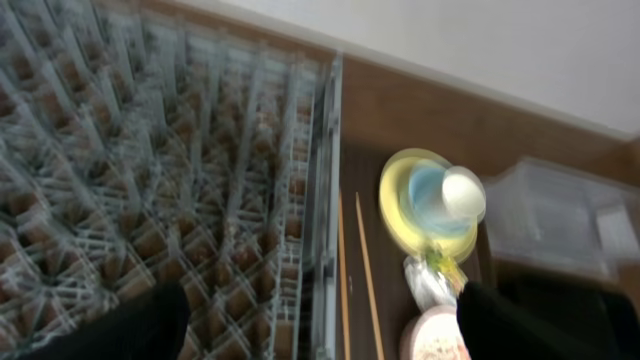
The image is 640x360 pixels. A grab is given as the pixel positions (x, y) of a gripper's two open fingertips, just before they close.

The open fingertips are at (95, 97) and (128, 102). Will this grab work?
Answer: Yes

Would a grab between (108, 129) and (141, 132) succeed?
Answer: No

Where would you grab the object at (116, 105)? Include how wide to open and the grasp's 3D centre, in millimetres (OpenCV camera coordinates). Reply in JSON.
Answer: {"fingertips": [[97, 94], [128, 97]], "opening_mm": 33, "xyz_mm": [-256, -103, 393]}

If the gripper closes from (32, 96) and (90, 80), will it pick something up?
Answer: Yes

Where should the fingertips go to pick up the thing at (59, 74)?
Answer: [[43, 90], [79, 83]]

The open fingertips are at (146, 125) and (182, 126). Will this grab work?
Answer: No

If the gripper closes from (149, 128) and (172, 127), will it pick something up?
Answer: No

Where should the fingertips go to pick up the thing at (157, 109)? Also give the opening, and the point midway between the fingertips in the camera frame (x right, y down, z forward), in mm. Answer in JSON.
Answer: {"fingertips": [[144, 108], [174, 108]], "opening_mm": 36, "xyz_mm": [-213, -94, 423]}

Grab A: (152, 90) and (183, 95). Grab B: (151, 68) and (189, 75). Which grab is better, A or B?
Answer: B

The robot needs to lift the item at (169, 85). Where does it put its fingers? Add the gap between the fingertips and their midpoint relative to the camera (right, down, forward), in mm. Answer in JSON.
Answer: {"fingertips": [[154, 71], [186, 78]], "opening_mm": 40, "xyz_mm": [-208, -144, 441]}

